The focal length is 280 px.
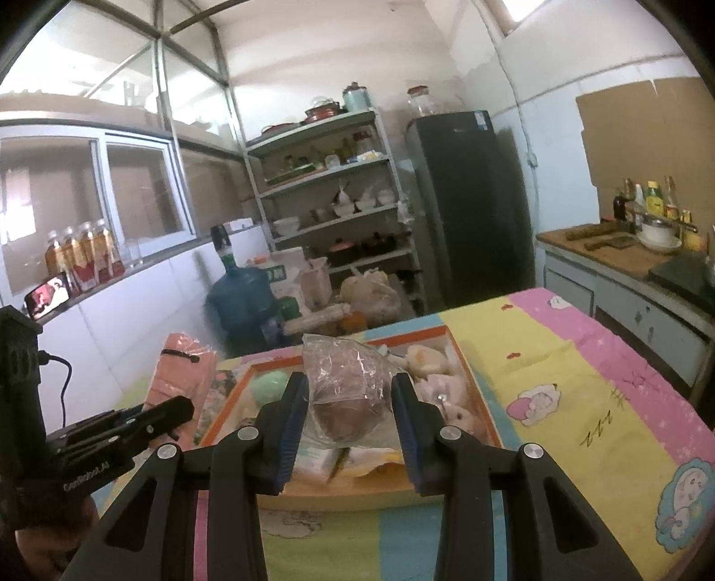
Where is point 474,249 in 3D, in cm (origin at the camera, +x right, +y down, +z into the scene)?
(80.5, -29.0, 180.3)

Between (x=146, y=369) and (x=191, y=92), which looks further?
(x=191, y=92)

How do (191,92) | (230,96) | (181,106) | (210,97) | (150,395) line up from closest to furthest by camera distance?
(150,395) < (181,106) < (191,92) < (210,97) < (230,96)

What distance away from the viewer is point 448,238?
1781mm

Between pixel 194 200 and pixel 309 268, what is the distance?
0.755m

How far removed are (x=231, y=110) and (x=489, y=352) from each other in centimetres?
264.2

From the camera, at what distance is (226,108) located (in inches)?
73.90

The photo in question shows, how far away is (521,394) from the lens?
23.7 centimetres

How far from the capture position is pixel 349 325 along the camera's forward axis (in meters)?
1.057

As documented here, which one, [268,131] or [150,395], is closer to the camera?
[150,395]

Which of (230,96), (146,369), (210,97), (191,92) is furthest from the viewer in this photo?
(230,96)

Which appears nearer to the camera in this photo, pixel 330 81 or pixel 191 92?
pixel 191 92

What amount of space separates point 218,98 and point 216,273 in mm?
1740

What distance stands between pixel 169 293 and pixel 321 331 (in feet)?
1.950

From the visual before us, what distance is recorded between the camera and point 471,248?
180.0 centimetres

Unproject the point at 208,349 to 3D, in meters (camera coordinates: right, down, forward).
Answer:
(-0.117, 0.045, 0.192)

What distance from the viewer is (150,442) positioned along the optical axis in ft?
0.402

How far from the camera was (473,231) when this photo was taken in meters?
1.765

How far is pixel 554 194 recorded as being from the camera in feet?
4.518

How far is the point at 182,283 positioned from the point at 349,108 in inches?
65.19

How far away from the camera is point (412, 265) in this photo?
207.9cm

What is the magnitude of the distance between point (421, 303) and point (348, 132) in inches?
59.54

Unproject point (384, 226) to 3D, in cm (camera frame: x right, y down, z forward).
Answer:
(21.6, -51.1, 216.6)
